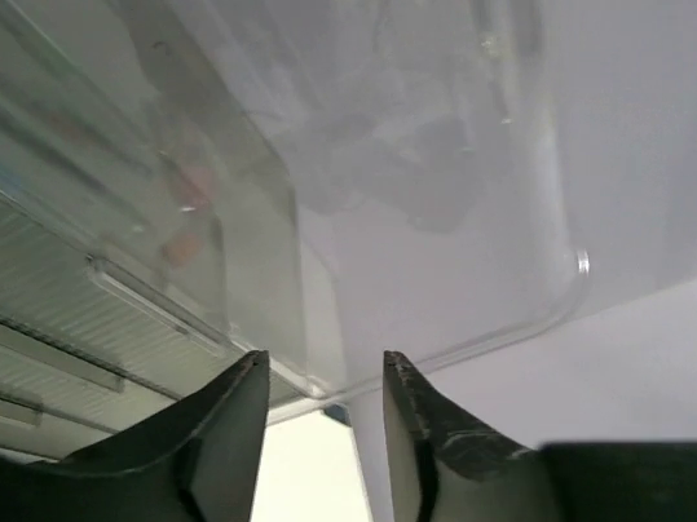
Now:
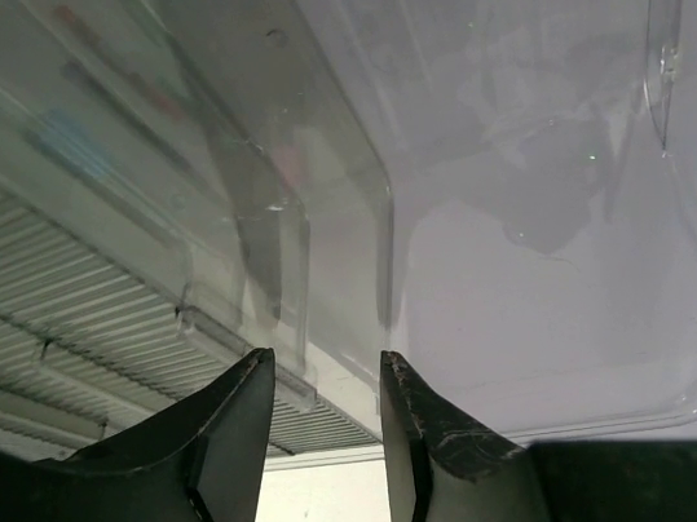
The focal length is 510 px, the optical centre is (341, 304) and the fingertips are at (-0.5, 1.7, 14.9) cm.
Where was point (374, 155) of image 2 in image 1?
[269, 150]
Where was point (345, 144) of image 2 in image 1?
[238, 139]
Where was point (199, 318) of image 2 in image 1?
[110, 267]
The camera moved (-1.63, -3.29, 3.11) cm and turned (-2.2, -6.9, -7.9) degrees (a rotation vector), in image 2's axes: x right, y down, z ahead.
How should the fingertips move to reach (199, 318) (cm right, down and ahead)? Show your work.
Match in image 1: (110, 267)
Lens distortion: small
With the camera's turn undone = (110, 267) rotated by (2.2, 6.9, 7.9) degrees = (188, 223)
Parallax in y = 223 - 318 = -95 px
Pixels from centre = 223 - 304 = -81 px
Depth = (focal length × move down - pixels from centre × move ahead) / parallax = (510 × (-3.29) - (-81) × 3.11) / (-95) = (-1677.9 - (-251.91)) / (-95) = -1425.99 / (-95) = 15.0 cm
Right of the camera = (x - centre x) × depth / focal length = (199 - 341) × 15.0 / 510 = -4.2 cm
Down from the camera = (y - centre y) × depth / focal length = (318 - 304) × 15.0 / 510 = 0.4 cm
From the fingertips = (right, down, depth) - fingertips = (-4.2, 0.4, 15.0) - (-0.5, 1.7, 14.9) = (-3.7, -1.3, 0.1) cm
Between the fingers? maybe
